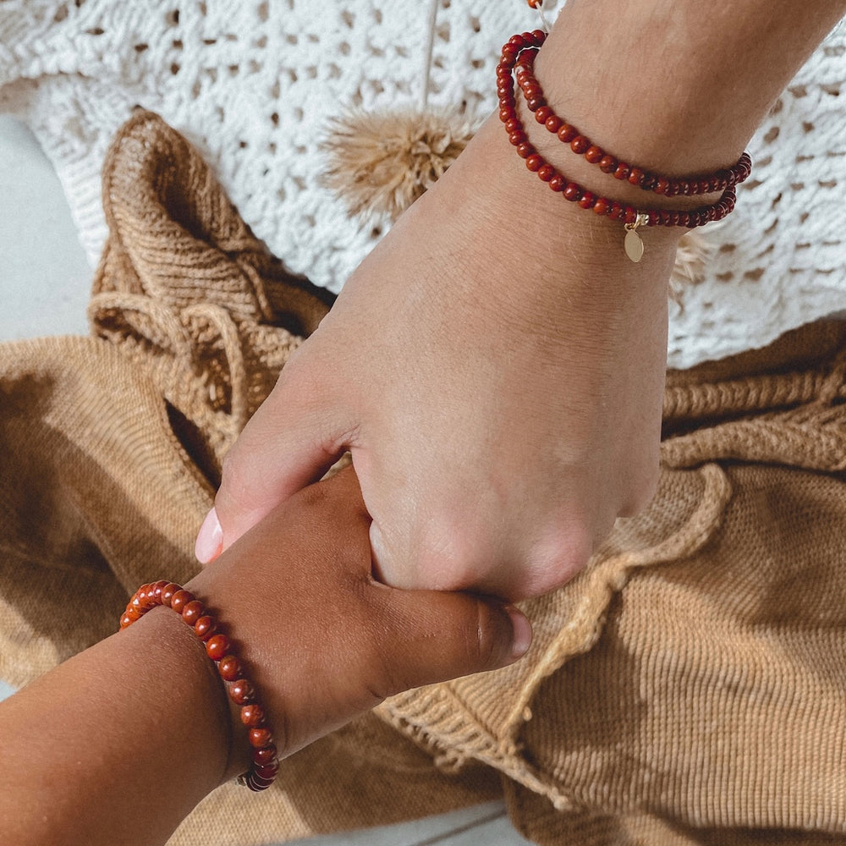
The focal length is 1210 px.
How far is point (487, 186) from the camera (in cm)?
29.5
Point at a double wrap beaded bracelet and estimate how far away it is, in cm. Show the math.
Position in the image: (598, 157)
Endpoints: (497, 81), (705, 223)
Span in pixels = √((705 − 497)² + (223 − 81)²) = 252 px
Actual span ≈ 6.0 cm
Distance = focal length × actual span / span in pixels = 1210 × 6.0 / 252 = 28.8 cm
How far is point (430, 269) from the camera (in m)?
0.30
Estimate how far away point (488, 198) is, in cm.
29.4
